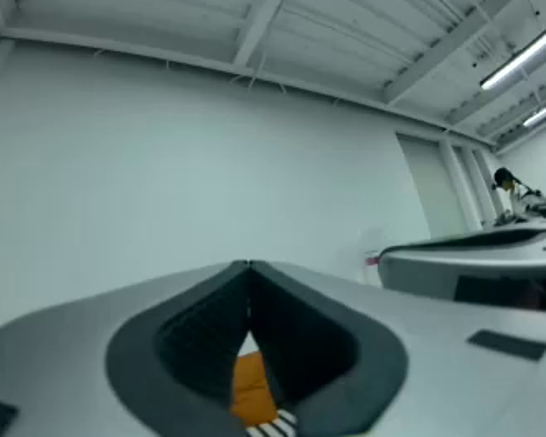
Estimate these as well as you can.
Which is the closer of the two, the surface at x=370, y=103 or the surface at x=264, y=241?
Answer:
The surface at x=264, y=241
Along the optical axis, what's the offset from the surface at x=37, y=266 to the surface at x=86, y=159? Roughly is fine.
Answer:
About 0.2 meters
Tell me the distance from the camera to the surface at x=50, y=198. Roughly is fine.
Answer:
About 1.1 meters
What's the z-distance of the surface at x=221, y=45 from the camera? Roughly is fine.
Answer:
About 1.6 meters
